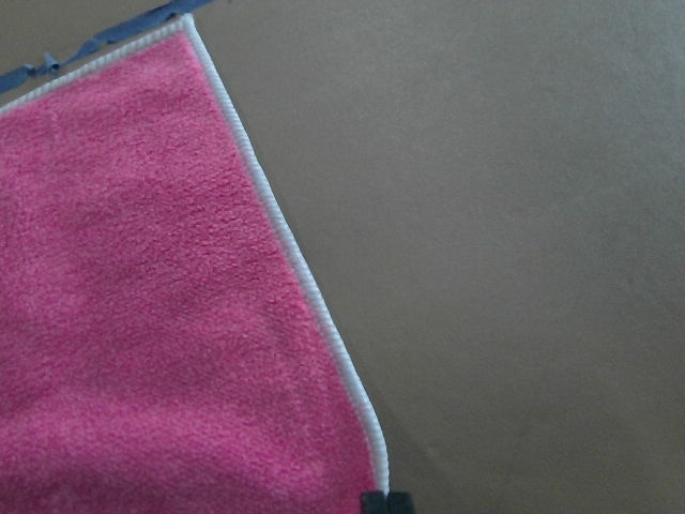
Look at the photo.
(1) How long would a straight line from point (378, 141) to point (410, 453) be?
[A] 12.1 cm
[B] 6.7 cm
[C] 3.7 cm
Solution: [A]
(2) Tell me the distance from the camera to point (410, 453).
[A] 12.0 cm
[B] 17.2 cm
Solution: [B]
(3) Does point (257, 465) lie beyond 8 cm of the camera?
[A] Yes
[B] No
Solution: [A]
